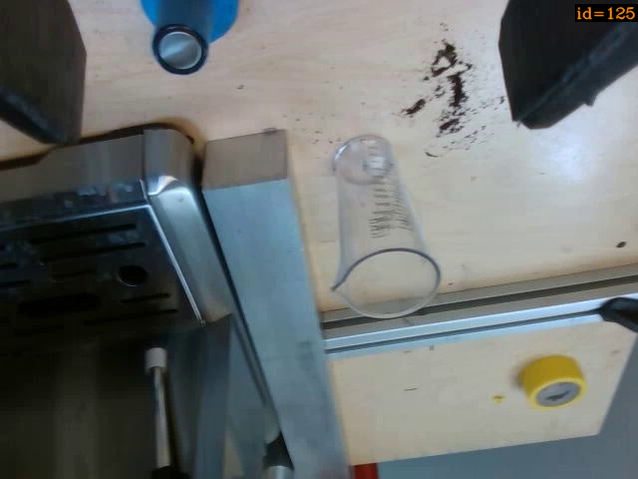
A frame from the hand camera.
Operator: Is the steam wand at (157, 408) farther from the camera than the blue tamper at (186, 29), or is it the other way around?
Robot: The steam wand sits farther back.
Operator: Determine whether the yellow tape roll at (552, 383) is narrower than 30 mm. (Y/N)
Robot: N
